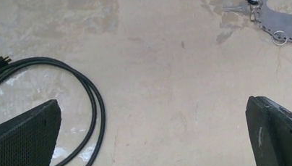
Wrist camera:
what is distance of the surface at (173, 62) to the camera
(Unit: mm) 436 mm
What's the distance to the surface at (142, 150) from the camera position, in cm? 39 cm
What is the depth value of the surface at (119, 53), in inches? 17 in
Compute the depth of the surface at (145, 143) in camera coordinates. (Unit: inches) 16 in
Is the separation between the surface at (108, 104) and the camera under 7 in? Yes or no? no
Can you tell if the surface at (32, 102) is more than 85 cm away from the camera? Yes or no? no
